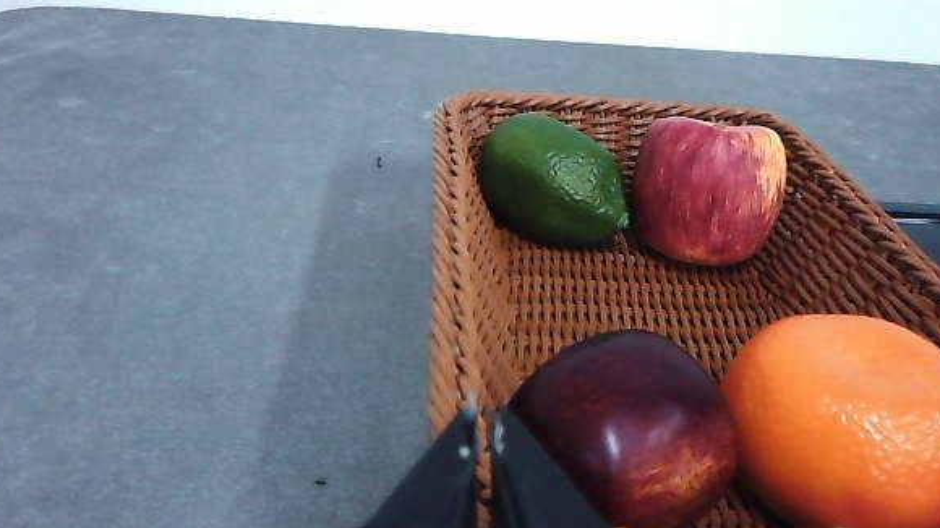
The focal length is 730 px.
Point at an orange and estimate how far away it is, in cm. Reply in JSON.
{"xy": [859, 423], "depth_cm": 20.6}
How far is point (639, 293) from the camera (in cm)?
35.2
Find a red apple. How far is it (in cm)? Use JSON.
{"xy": [709, 188], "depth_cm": 33.0}
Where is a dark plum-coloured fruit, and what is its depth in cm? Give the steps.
Location: (636, 423)
Opposite edges: (571, 347), (709, 508)
Apparent size = sqrt((709 - 571)**2 + (508 - 347)**2) = 212 px
Actual size ~ 5.8 cm
Depth = focal length * actual size / apparent size = 730 * 5.8 / 212 = 20.0 cm
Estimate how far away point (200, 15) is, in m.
0.689
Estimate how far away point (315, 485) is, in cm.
25.5
